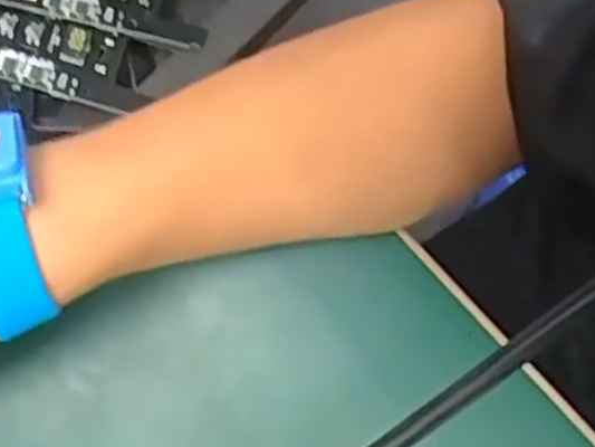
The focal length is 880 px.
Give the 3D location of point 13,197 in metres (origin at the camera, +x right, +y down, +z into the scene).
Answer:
(-0.082, -0.008, 0.255)

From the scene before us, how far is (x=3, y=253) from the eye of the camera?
256 mm

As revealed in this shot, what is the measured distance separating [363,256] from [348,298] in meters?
0.018

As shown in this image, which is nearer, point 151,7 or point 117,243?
point 117,243

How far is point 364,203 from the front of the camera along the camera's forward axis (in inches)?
12.86

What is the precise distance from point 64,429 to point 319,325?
0.356 ft

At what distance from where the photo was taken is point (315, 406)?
0.364 m

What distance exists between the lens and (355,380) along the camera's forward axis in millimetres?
365

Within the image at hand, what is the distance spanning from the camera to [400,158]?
0.321 m

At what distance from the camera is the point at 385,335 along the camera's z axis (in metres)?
0.363

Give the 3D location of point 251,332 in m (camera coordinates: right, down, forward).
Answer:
(-0.019, 0.044, 0.363)

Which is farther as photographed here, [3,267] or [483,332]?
[483,332]

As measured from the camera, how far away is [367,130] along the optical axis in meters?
0.313

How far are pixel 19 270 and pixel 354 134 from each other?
0.406ft

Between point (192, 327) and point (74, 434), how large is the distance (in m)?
0.061

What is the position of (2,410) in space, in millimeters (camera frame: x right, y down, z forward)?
(-115, 73, 351)

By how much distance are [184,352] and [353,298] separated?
2.81 inches

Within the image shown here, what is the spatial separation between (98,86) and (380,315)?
0.474 ft

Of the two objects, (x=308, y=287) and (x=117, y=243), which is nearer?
(x=117, y=243)

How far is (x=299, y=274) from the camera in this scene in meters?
0.362

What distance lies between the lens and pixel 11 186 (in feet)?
0.835
